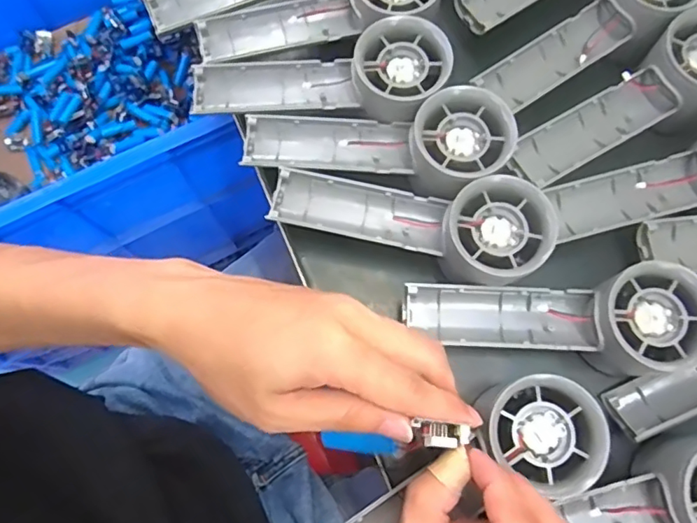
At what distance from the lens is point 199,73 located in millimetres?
345

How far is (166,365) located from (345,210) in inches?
10.50

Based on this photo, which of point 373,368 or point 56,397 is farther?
point 56,397

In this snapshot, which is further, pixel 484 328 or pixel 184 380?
pixel 184 380

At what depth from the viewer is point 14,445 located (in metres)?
0.314

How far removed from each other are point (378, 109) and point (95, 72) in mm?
634

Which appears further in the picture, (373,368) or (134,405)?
(134,405)

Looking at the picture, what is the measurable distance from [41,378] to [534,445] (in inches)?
12.40

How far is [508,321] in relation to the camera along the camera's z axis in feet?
1.024

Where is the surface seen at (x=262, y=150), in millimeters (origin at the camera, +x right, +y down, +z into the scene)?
(-55, -70, 346)

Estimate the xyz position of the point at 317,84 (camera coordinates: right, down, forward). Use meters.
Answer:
(-0.020, -0.112, 0.344)

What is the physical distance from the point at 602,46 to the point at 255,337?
0.288m

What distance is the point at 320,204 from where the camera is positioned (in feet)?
1.095

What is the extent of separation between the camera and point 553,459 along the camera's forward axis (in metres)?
0.271

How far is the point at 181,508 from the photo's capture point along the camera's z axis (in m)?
0.382

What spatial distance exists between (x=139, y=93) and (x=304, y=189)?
1.945ft

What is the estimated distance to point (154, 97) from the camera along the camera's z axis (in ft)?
2.662

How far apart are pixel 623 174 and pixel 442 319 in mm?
142

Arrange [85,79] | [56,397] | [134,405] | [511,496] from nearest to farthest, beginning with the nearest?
[511,496]
[56,397]
[134,405]
[85,79]

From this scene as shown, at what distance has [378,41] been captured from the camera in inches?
12.89

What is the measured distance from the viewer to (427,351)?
10.00 inches

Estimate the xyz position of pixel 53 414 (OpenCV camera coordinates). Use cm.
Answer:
(-19.1, 9.9, 35.2)

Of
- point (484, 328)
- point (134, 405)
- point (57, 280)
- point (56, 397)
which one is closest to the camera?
point (57, 280)
